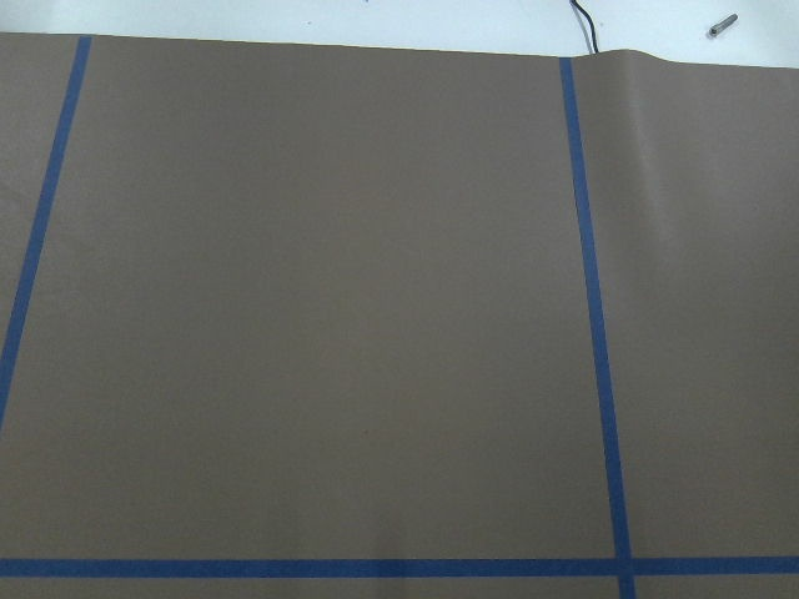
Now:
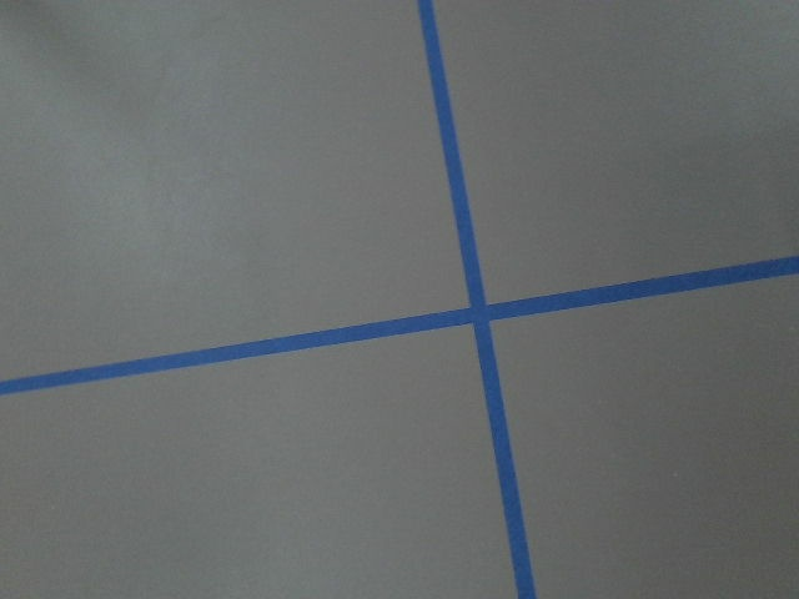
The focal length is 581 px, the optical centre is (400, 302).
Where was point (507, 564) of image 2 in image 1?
out of view
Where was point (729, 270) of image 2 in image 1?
[208, 562]
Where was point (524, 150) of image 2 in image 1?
[68, 403]
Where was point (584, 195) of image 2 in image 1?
[106, 460]
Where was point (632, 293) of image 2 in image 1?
[115, 570]
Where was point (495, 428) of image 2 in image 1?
out of view
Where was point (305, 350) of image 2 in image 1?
out of view
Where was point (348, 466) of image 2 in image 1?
out of view
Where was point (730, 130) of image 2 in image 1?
[250, 425]
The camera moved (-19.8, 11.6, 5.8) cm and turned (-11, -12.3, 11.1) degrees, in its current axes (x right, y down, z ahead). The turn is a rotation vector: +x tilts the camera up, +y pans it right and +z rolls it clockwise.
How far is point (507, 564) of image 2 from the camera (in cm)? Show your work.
Same point in image 1: out of view, so can't triangulate
Estimated depth ≈ 33.2 cm
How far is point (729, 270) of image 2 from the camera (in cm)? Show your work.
Same point in image 1: (208, 562)
Lens distortion: small
Without the rotation = (208, 562) rotated by (11, 12.3, -11.1) degrees = (384, 448)
Disparity in x = 384 - 729 = -345 px
Pixels from centre = 384 - 400 = -16 px
Depth = (focal length * move right - pixels from centre * move ahead) / disparity = (581 * (-19.8) - (-16) * 5.8) / (-345) = (-11503.8 - (-92.8)) / (-345) = -11411 / (-345) = 33.1 cm
